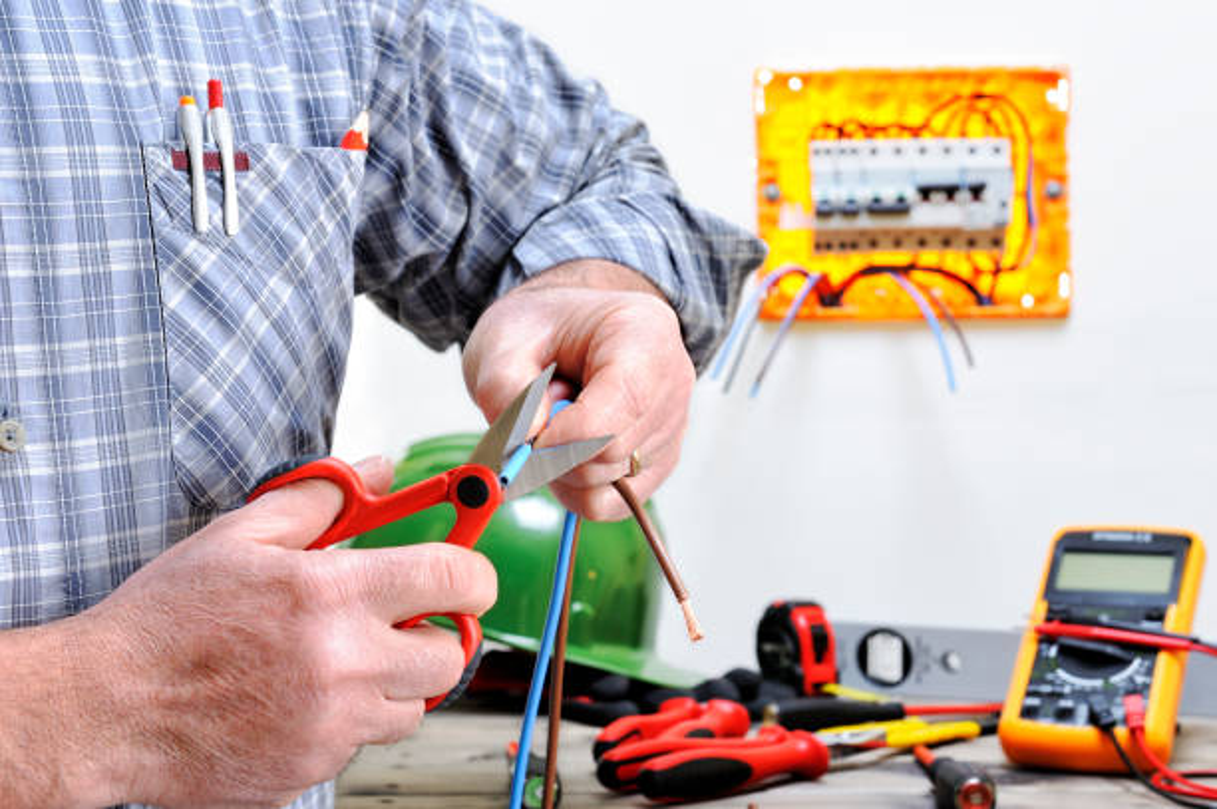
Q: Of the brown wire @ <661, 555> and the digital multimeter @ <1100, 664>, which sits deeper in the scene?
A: The digital multimeter is the more distant one.
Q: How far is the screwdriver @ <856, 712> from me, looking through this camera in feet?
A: That's 4.4 ft.
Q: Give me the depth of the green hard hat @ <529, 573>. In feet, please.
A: Depth: 4.9 ft.
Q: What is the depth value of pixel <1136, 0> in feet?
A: 6.5 ft from the camera.
